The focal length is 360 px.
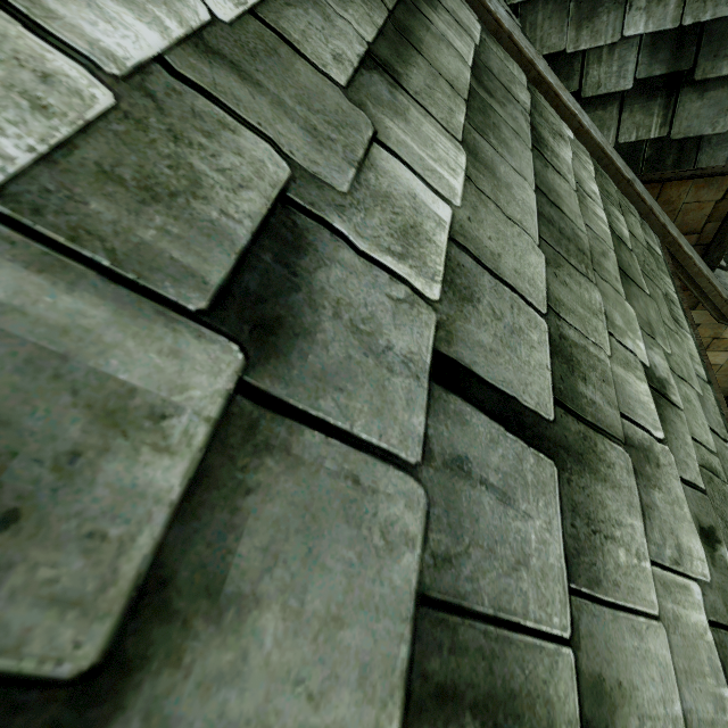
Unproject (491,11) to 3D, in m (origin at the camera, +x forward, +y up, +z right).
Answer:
(3.99, 3.86, 1.40)

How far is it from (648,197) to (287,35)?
6014 mm

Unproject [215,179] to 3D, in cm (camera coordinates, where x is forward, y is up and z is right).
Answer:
(116, 59, -47)

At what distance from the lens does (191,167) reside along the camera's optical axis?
3.70 feet

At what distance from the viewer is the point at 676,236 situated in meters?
5.58

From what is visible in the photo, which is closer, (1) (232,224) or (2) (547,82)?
(1) (232,224)

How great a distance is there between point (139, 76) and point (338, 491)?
1422mm

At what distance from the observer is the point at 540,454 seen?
1657 mm

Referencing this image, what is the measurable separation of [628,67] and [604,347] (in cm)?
541

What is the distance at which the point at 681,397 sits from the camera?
3227 millimetres

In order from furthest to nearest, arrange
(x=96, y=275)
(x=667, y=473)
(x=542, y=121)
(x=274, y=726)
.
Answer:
(x=542, y=121), (x=667, y=473), (x=96, y=275), (x=274, y=726)

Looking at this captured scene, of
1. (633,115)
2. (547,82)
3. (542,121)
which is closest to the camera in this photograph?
(542,121)

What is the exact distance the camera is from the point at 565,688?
1.22 meters

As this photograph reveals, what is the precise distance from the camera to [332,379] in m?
1.14

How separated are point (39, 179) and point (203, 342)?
21.3 inches

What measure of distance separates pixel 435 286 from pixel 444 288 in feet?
0.18

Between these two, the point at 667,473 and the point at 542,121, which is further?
the point at 542,121

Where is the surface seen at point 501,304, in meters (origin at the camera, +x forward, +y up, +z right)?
(1.95, 0.32, 0.73)

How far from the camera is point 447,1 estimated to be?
11.7ft

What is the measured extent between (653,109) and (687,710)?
7143 millimetres

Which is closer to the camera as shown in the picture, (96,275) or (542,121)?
(96,275)

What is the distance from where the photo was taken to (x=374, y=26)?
2.32 m

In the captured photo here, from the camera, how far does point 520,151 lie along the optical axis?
312 cm
